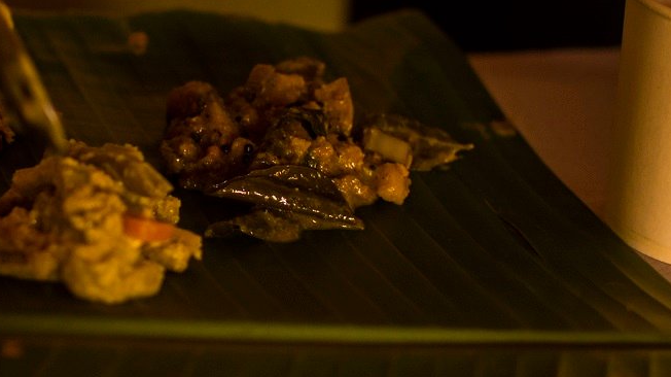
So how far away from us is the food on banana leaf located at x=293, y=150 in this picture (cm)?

Somewhere near 61.7 cm.

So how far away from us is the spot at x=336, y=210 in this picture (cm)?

Somewhere near 60.8 cm.

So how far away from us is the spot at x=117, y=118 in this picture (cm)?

Somewhere near 66.9 cm.

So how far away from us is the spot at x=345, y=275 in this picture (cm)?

Somewhere near 58.2 cm.

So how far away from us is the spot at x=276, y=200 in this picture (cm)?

Somewhere near 60.5 cm.

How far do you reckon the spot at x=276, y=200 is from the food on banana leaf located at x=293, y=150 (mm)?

Approximately 20 mm.

